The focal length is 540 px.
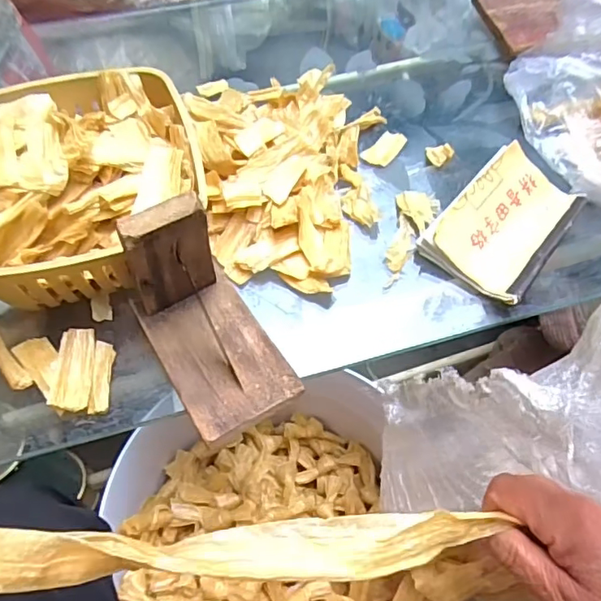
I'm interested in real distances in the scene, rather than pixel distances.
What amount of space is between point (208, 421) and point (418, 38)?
0.821m

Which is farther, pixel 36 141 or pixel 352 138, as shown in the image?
pixel 352 138

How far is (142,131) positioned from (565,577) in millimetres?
420

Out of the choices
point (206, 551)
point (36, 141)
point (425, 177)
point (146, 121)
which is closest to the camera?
point (206, 551)

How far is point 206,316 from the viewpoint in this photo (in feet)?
1.350

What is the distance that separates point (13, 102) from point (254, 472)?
380 mm

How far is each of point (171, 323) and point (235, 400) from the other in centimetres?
7.9

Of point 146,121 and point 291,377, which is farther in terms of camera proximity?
point 146,121

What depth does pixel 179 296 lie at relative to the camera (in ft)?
1.335

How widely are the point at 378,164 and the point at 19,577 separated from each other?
43.1 centimetres

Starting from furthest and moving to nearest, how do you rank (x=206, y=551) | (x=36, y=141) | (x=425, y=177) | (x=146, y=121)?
(x=425, y=177), (x=146, y=121), (x=36, y=141), (x=206, y=551)

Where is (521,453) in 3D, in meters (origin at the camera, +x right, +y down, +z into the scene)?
(0.121, 0.084, 0.298)

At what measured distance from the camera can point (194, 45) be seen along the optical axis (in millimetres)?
1062

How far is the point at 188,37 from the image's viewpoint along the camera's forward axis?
1.049 m

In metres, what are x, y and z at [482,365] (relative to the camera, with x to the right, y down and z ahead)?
(0.252, 0.091, 0.755)

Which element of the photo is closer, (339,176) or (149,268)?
(149,268)

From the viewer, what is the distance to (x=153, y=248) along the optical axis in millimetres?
341

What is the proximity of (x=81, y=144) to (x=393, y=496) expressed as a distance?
35.4 centimetres

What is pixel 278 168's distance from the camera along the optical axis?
47.6cm

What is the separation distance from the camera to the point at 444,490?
0.377m

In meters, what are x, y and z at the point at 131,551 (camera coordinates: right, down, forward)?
(-0.069, 0.102, 0.221)

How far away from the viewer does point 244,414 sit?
14.70 inches

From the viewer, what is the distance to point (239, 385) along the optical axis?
383 millimetres
